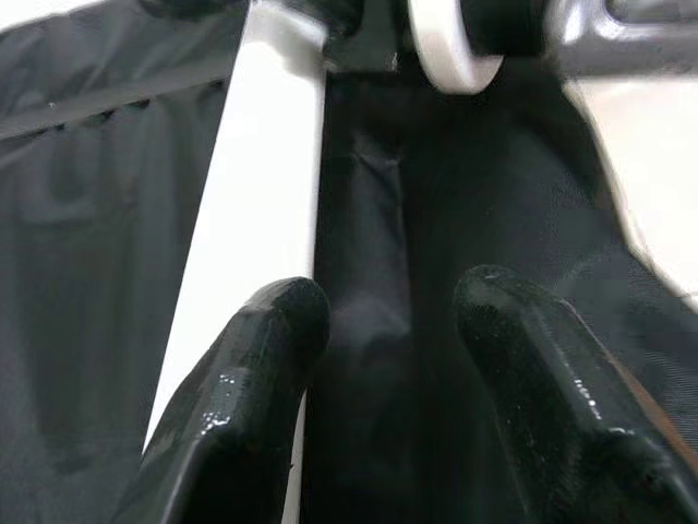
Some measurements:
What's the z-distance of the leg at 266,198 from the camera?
11.9 centimeters
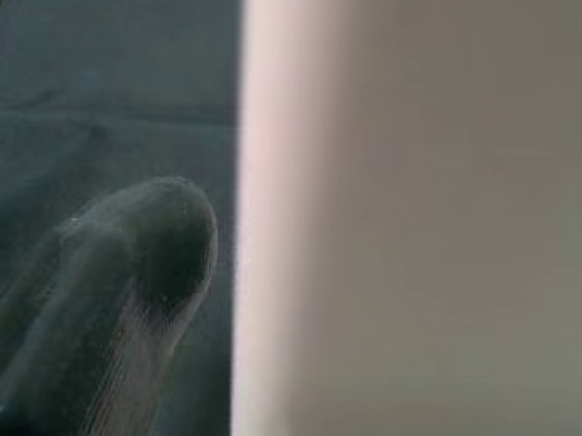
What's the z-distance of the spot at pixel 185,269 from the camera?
8.5 centimeters
